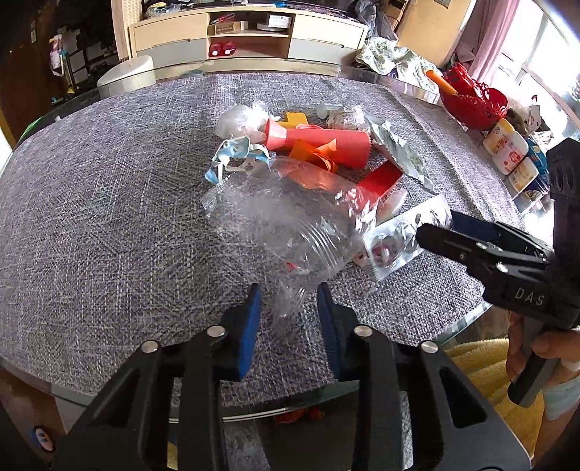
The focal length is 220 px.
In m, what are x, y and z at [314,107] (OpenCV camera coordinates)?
(0.030, -0.158, 0.249)

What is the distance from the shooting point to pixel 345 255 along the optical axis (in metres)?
0.139

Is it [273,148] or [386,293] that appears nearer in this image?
[386,293]

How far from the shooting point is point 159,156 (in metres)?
0.172

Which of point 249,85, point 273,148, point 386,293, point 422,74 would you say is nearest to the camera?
point 386,293

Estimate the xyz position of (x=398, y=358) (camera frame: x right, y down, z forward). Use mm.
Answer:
(38, 45, 64)

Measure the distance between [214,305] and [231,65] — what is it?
147.9 centimetres

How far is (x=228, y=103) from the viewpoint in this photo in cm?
22.7

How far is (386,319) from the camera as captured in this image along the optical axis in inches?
5.25

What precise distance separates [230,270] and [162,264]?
0.047 m

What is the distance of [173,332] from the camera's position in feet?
0.357

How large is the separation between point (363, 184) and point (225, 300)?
0.129 meters

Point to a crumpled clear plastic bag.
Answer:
(286,225)

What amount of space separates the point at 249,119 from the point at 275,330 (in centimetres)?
16.5

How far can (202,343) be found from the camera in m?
0.067

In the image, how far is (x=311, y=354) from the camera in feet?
0.382

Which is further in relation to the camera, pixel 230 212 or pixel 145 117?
pixel 145 117

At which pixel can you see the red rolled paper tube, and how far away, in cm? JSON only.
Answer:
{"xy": [350, 148], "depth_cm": 17.3}

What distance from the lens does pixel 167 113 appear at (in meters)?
0.207
